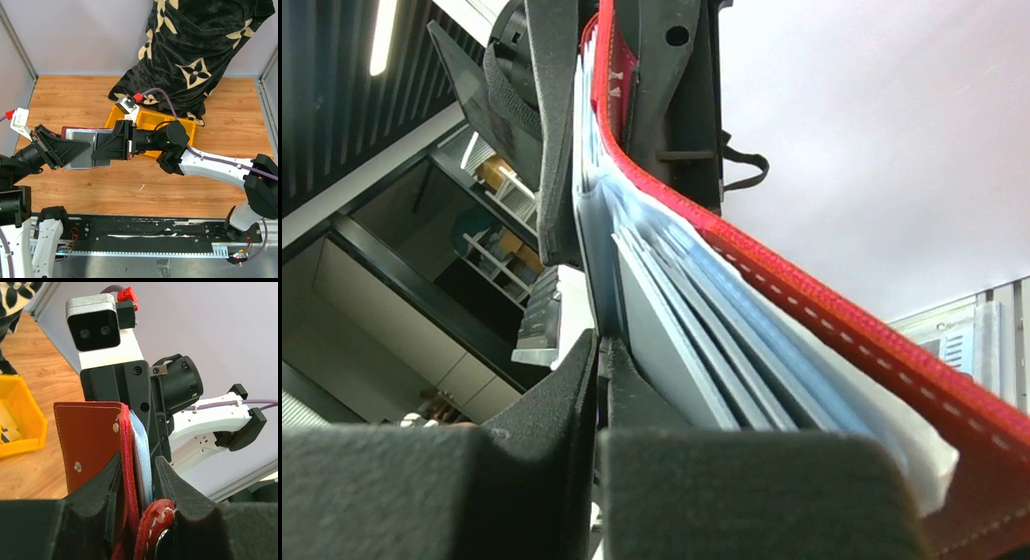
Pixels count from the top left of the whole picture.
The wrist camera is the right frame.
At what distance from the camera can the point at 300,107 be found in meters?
2.771

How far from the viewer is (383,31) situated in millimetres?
2918

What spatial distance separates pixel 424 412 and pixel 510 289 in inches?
51.35

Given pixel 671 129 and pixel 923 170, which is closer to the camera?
pixel 671 129

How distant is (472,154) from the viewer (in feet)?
14.480

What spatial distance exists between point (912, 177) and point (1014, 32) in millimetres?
160

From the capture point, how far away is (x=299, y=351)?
368.1 centimetres

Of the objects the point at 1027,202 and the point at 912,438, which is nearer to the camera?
the point at 912,438

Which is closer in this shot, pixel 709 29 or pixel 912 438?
pixel 912 438

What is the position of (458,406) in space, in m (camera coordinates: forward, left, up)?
(4.188, 1.685, -1.083)

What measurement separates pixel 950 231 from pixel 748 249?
601 mm

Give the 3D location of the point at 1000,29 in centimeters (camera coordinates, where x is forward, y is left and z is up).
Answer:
(44.9, -29.6, 21.7)

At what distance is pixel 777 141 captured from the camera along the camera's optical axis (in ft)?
1.978

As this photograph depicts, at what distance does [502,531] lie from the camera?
0.142ft

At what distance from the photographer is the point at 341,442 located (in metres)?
0.032

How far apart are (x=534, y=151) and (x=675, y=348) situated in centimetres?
56.4

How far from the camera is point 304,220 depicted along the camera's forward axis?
11.026ft
